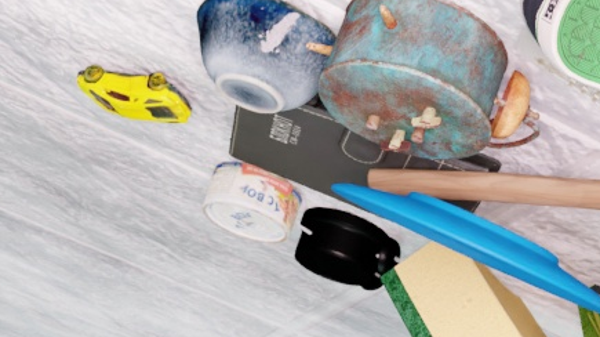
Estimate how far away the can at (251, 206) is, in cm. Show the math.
Opposite edges: (208, 183), (297, 221)
Physical span: about 8.9 cm
Apparent span = sqrt((297 - 208)^2 + (221 - 183)^2) = 97 px
Focal length: about 1270 px
Depth = focal length * physical span / apparent span = 1270 * 8.9 / 97 = 116.5 cm
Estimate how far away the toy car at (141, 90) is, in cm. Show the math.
Opposite edges: (80, 88), (187, 100)
Physical span: about 8.9 cm
Apparent span = sqrt((187 - 80)^2 + (100 - 88)^2) = 108 px
Depth = focal length * physical span / apparent span = 1270 * 8.9 / 108 = 104.7 cm
